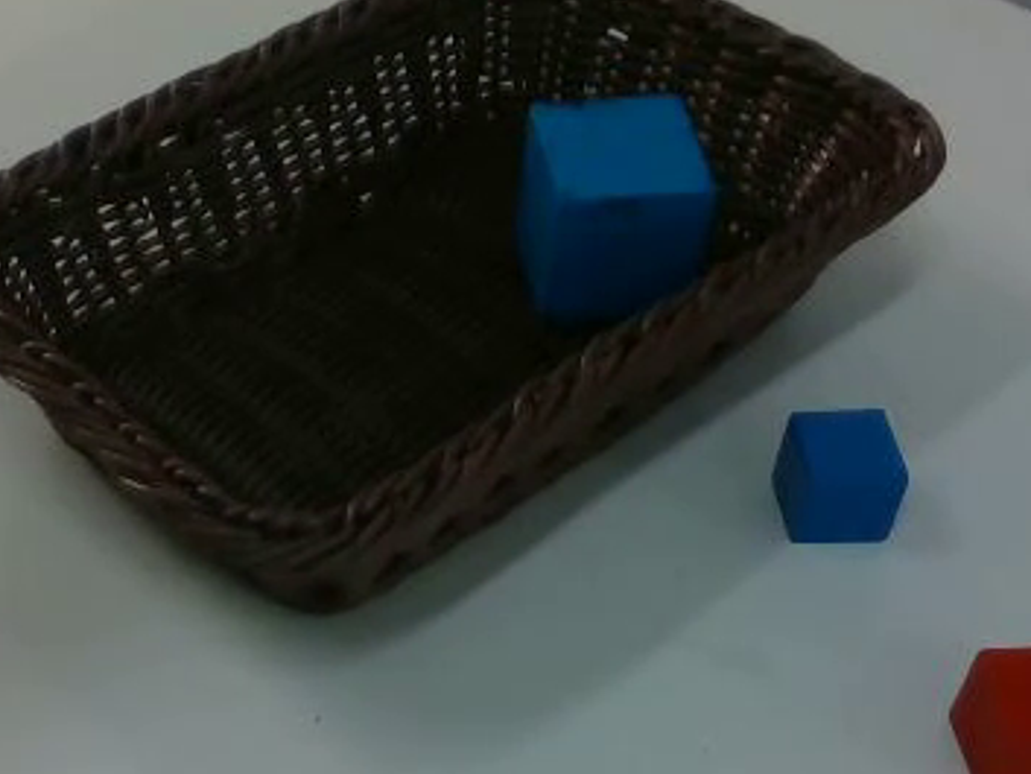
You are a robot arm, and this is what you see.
depth order the small blue block at [839, 477] vs the basket - farther:
basket
the small blue block at [839, 477] grasp width (cm):
4
